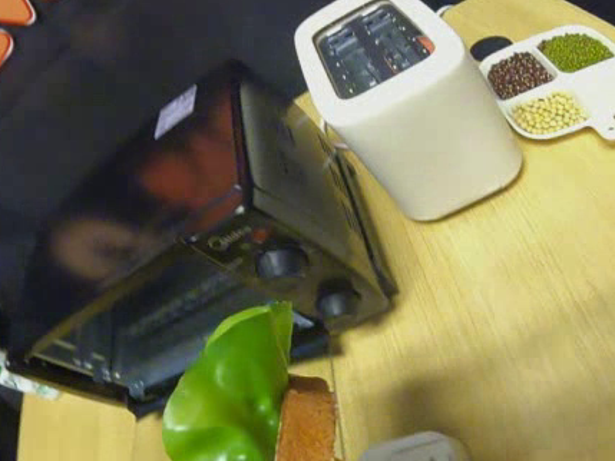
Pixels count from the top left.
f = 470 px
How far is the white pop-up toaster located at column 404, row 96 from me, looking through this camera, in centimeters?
Somewhere near 29.2cm.

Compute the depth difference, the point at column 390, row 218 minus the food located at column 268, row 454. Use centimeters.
Around 34.3cm deeper.

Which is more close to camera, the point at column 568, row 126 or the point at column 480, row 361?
The point at column 480, row 361, it seems.

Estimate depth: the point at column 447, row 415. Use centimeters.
30.6cm or so.

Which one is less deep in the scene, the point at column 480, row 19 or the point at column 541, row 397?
It's the point at column 541, row 397.

